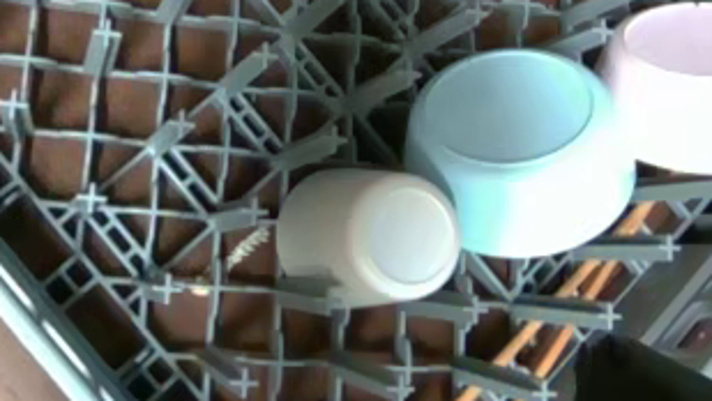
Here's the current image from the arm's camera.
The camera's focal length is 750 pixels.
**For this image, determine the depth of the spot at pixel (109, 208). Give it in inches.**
15.6 in.

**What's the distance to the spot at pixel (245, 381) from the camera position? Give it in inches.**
16.4 in.

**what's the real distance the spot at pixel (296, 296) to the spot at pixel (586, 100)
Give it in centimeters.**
18.2 cm.

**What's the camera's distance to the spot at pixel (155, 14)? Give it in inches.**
16.1 in.

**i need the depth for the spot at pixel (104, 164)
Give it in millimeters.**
398 mm.

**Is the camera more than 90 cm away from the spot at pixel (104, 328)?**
No.

